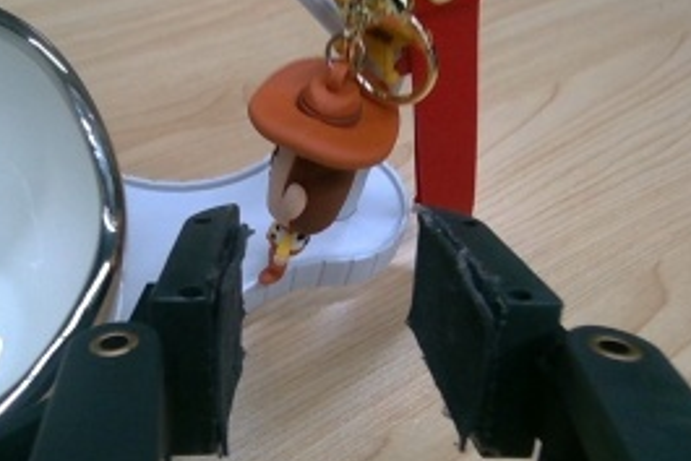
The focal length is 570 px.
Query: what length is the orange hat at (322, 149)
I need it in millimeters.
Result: Around 35 mm.
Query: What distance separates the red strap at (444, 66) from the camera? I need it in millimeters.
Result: Around 139 mm.
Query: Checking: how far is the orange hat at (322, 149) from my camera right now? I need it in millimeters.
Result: Around 128 mm.
